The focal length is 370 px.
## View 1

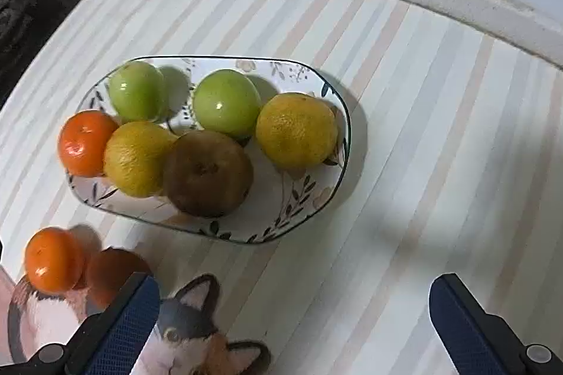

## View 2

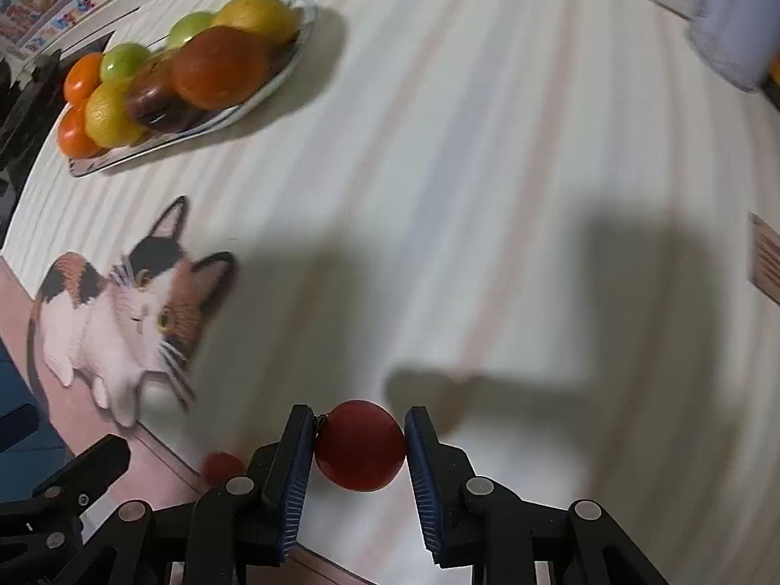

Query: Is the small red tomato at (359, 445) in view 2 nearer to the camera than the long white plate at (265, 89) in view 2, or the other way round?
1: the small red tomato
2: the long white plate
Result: 1: the small red tomato
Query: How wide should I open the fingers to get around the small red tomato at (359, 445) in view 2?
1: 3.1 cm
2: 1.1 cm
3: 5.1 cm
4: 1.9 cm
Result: 1: 3.1 cm
